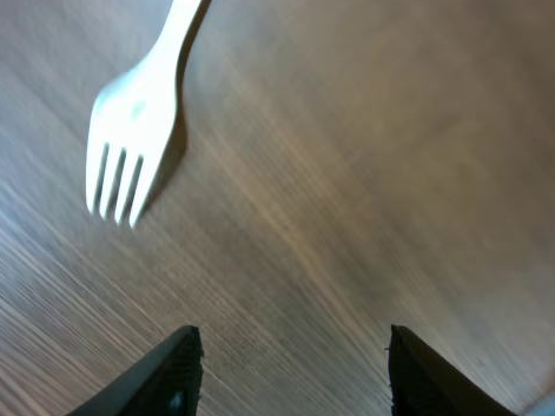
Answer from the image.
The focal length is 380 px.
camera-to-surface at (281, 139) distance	161 mm.
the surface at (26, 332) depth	165 mm.
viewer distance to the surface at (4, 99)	151 mm.
